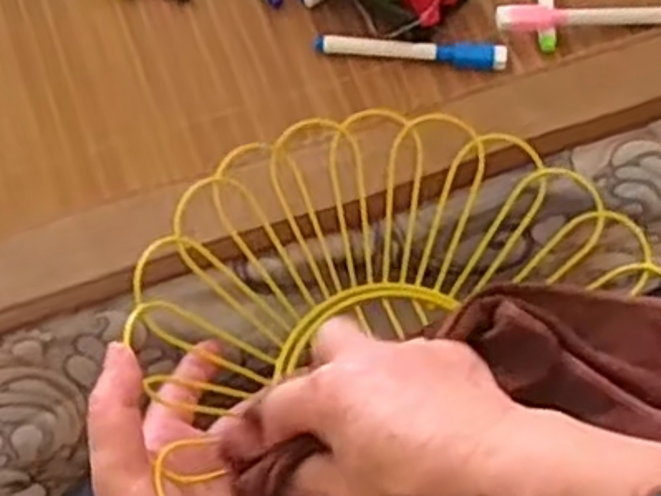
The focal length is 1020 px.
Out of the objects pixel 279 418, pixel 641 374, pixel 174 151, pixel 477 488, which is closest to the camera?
pixel 477 488

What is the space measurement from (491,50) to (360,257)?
5.78 inches

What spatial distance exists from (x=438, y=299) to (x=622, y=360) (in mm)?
107

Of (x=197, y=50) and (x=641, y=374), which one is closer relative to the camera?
(x=641, y=374)

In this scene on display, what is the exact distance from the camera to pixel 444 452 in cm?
38.3

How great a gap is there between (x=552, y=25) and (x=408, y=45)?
86mm

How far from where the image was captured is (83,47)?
0.61 meters

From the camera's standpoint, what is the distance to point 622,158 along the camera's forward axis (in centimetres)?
60.4

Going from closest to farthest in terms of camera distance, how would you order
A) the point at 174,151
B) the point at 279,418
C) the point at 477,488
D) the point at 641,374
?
the point at 477,488, the point at 279,418, the point at 641,374, the point at 174,151

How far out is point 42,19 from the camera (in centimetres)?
61.9

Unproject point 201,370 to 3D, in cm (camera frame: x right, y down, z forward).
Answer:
(-6.7, 6.4, 53.3)

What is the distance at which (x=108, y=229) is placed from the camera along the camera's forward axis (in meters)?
0.56

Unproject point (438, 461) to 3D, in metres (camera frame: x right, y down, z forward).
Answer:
(0.041, 0.081, 0.383)

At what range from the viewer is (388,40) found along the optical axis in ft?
1.99

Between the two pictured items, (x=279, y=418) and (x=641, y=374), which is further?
(x=641, y=374)

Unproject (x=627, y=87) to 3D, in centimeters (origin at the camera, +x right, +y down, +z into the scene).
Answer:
(17.5, -9.5, 59.8)

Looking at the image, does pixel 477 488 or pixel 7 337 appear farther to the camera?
pixel 7 337

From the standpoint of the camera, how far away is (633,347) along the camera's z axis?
53.9 centimetres

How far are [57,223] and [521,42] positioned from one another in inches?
11.49

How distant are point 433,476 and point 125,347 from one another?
0.534ft

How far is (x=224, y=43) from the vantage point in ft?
2.02

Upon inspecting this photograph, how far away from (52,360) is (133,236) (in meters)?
0.08

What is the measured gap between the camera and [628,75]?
1.977 ft
